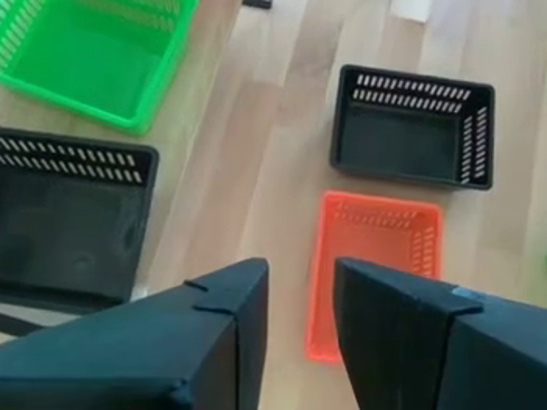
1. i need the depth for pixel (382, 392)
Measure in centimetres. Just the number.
7.9
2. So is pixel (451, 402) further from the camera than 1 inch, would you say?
yes
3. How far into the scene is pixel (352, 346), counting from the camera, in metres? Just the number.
0.093
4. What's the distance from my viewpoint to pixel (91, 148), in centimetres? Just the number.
33.9
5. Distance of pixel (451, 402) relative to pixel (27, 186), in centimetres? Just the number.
37.9
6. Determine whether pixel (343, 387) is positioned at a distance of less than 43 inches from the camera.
yes
